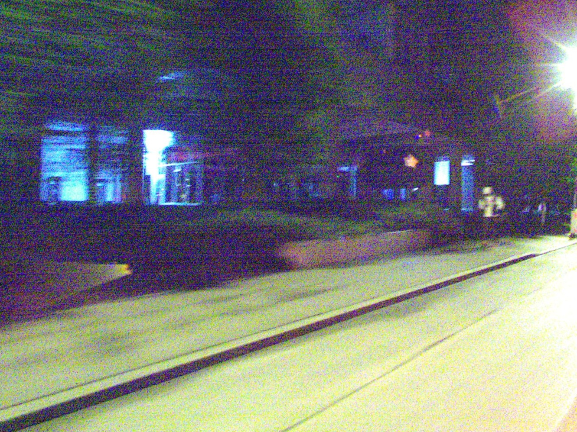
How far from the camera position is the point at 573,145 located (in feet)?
72.1

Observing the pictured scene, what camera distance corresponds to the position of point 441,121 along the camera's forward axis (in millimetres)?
24884

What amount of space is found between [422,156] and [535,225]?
9.85m

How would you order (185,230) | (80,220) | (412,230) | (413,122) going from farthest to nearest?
(413,122)
(412,230)
(185,230)
(80,220)

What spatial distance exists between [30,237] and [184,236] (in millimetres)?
2397

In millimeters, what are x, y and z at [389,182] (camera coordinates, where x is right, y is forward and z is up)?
(3953, 17082, 1303)

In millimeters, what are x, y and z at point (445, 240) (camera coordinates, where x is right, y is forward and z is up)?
(4986, 14002, -746)

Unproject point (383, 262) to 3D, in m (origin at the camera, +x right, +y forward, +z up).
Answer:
(2.05, 9.60, -0.98)

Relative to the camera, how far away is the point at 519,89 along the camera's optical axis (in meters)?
22.6

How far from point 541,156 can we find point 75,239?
75.5 ft

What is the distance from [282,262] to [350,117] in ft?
70.3

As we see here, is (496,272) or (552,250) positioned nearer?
(496,272)

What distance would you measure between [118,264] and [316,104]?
495cm

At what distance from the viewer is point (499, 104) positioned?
2309cm

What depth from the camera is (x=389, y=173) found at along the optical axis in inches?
670

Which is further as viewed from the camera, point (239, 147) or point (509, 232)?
point (509, 232)

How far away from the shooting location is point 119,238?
6.64m

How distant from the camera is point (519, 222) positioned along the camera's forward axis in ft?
75.6

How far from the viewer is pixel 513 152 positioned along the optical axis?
23123 mm

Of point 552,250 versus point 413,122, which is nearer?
point 552,250

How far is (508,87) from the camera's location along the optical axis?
2225 centimetres

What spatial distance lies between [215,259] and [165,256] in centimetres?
108

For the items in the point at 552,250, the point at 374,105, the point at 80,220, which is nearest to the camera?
the point at 80,220
